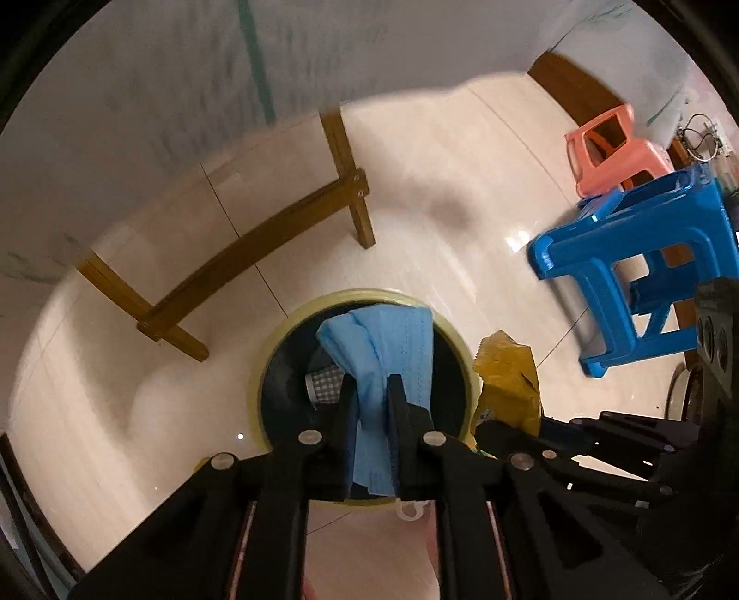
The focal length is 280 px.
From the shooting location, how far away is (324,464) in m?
0.069

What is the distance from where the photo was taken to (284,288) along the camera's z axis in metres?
0.510

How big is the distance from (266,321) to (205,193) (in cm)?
33.0

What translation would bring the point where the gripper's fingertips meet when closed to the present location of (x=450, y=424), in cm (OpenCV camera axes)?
(9.7, 9.7, 17.7)

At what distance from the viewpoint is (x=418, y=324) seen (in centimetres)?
13.1

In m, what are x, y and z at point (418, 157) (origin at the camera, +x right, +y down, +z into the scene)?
(0.115, -0.350, 0.571)

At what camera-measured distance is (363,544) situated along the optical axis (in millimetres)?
459

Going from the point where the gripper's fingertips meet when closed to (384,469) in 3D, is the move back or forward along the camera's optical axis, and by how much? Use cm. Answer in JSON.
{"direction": "back", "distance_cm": 3.0}

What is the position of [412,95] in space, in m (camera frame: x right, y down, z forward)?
(0.120, -0.586, 0.599)

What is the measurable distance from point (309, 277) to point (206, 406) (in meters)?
0.325

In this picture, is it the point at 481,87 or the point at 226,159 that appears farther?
the point at 481,87

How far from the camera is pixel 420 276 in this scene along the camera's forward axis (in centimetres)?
53.6

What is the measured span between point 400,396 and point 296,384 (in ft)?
1.163

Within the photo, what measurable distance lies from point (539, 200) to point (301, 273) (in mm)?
611

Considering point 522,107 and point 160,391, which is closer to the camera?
point 160,391

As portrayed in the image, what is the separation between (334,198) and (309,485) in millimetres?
384

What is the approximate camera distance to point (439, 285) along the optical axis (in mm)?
538

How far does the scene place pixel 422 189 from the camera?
56.1 centimetres

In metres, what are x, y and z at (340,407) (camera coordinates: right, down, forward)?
(-0.009, 0.031, 0.089)

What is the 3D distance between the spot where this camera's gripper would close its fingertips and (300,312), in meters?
0.147

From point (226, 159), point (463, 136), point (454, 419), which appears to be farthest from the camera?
point (463, 136)

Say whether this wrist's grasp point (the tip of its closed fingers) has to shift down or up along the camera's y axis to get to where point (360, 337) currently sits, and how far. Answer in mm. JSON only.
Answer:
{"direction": "up", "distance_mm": 25}

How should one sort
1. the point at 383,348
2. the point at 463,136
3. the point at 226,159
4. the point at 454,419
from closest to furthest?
1. the point at 383,348
2. the point at 454,419
3. the point at 226,159
4. the point at 463,136

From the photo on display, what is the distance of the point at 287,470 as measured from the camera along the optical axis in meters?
0.061

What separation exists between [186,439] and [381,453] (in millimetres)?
553

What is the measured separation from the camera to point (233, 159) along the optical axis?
53.2 cm

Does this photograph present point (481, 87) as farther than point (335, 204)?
Yes
